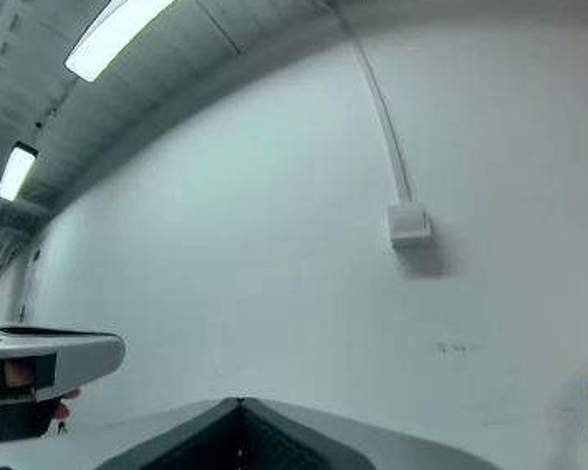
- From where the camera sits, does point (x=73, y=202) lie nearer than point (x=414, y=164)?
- No
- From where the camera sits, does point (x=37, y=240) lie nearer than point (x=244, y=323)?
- No
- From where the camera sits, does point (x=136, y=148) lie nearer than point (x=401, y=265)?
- No
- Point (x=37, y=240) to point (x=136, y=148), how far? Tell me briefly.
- Around 94.9 in.
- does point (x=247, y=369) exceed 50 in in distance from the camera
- No
